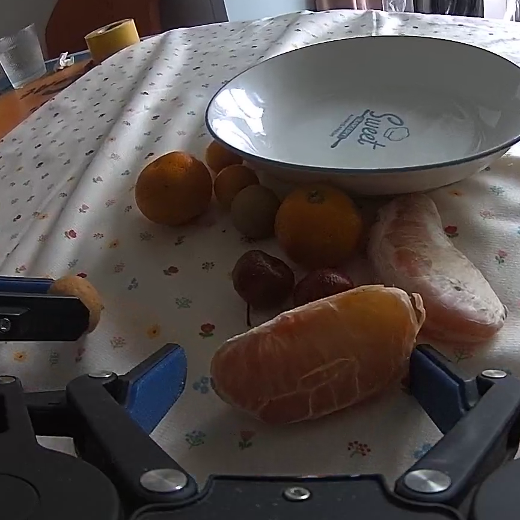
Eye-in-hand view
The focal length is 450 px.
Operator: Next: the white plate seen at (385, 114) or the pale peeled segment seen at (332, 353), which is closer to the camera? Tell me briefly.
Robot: The pale peeled segment.
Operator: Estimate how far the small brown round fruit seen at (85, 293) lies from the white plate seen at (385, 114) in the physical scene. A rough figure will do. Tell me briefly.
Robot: Close to 22 cm.
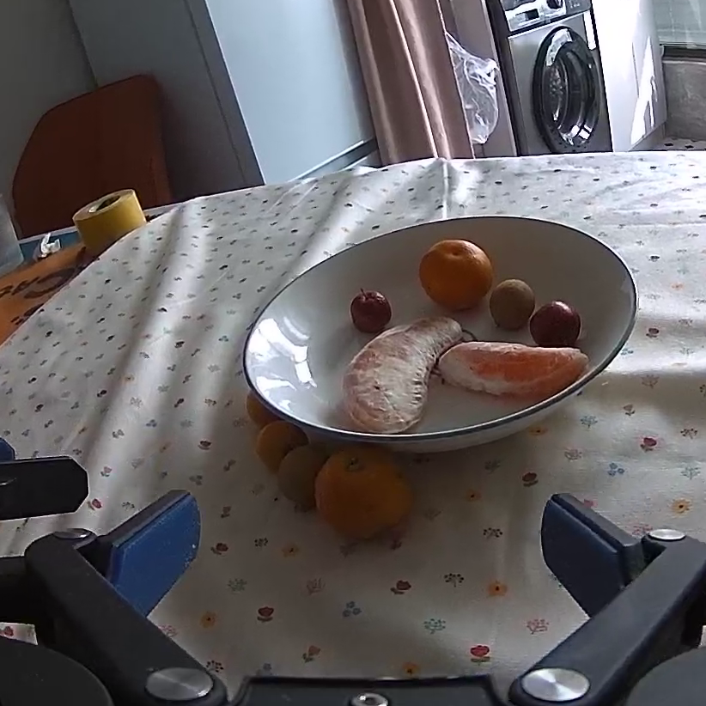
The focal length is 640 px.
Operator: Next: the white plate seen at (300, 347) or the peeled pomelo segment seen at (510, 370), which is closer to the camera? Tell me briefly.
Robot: The peeled pomelo segment.
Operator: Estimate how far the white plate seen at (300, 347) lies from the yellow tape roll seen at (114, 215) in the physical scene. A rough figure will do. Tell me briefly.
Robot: Close to 42 cm.
